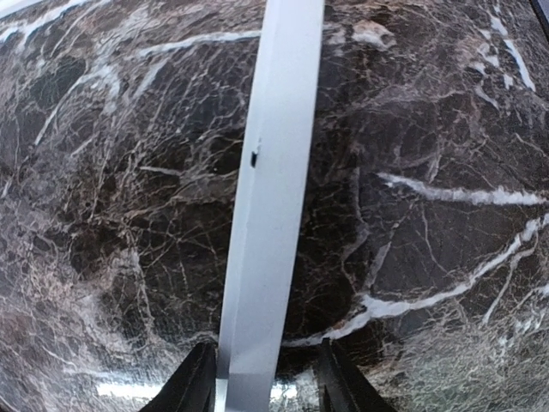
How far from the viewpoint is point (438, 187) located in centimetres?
9.3

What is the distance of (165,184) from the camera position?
104 mm

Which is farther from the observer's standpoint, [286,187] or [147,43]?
[147,43]

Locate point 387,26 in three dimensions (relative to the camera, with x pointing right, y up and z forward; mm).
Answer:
(47, 71, 94)

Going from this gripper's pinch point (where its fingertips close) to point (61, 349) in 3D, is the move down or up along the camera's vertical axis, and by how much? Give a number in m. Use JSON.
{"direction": "down", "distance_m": 0.021}

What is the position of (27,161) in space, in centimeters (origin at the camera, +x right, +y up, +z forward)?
(-12.0, 2.2, 11.2)

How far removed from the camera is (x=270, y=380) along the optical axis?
84 millimetres

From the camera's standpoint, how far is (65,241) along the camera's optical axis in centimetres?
10.9

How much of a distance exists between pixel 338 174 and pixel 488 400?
13.0 centimetres

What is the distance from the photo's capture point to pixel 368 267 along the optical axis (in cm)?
9.6

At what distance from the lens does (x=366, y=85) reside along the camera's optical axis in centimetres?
9.6

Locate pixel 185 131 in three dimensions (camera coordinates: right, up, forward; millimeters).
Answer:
(-30, 27, 103)

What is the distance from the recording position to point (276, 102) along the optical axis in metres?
0.083

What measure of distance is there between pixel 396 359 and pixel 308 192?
0.239 feet

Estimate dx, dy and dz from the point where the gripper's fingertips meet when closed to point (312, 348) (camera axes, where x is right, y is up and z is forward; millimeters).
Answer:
(16, 0, 5)

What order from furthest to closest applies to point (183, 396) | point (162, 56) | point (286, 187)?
1. point (162, 56)
2. point (286, 187)
3. point (183, 396)

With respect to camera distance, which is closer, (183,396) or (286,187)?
(183,396)

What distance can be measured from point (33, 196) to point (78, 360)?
0.273 ft

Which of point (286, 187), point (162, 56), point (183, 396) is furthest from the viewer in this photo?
point (162, 56)

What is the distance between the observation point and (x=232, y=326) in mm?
84

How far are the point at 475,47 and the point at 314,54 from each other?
77mm

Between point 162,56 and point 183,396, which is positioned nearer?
point 183,396

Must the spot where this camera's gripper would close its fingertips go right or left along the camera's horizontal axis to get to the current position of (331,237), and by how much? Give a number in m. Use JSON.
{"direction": "right", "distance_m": 0.022}

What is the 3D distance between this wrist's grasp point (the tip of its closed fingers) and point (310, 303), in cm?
2.4

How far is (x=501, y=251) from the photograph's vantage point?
0.297ft

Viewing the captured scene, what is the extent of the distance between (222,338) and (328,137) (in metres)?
0.079

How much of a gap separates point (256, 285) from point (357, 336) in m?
0.046
